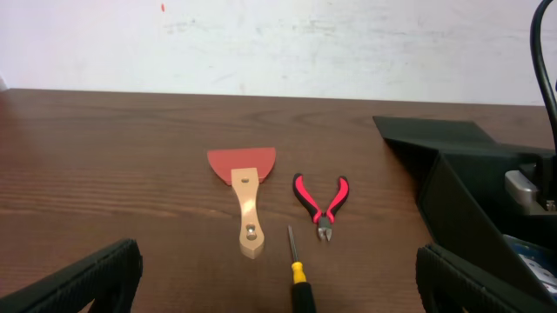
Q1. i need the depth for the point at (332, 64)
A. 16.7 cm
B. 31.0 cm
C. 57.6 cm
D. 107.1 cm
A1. C. 57.6 cm

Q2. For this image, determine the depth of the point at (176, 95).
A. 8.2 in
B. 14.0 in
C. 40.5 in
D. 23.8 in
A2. D. 23.8 in

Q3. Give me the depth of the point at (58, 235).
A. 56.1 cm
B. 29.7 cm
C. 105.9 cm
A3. B. 29.7 cm

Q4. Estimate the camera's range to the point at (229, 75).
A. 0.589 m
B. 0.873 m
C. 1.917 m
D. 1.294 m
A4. A. 0.589 m

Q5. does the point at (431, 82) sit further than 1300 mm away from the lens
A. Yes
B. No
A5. B. No

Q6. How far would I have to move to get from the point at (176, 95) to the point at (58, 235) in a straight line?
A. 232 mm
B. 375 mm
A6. B. 375 mm

